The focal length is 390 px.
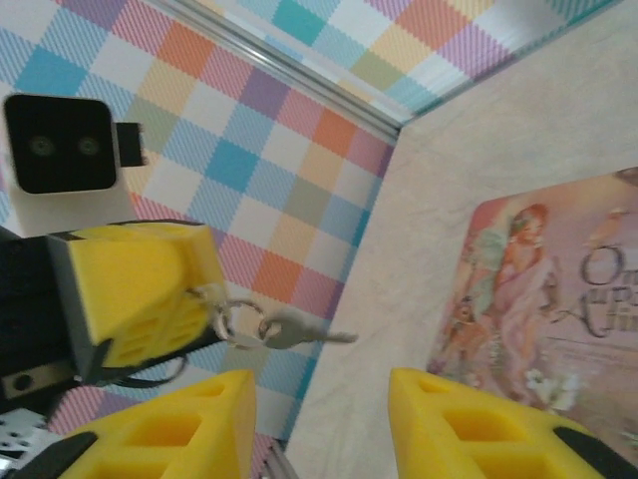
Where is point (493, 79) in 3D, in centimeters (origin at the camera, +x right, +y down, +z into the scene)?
(28.1, -25.3, 60.8)

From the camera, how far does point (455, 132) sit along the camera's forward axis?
25.54 inches

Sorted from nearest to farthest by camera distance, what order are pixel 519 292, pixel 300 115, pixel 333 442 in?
pixel 519 292 → pixel 333 442 → pixel 300 115

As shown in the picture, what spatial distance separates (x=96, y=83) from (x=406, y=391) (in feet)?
2.76

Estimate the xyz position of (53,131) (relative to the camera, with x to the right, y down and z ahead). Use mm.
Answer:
(-114, -48, 169)

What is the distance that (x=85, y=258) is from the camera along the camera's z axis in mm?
123

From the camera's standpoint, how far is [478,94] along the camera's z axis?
0.63 metres

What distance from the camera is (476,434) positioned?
7.3 cm

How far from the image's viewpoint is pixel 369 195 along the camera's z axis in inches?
36.00

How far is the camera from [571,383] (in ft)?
0.77

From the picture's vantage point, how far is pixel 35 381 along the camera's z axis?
158 mm

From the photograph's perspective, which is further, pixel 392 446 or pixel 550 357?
pixel 392 446

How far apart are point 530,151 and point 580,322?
0.29 m

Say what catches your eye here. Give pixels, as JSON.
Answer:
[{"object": "key ring", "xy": [239, 325]}]

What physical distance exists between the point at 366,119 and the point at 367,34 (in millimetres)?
231

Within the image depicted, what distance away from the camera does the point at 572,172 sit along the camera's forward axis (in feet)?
1.32

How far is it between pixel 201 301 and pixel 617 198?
0.27 meters

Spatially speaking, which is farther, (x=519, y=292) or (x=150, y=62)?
(x=150, y=62)
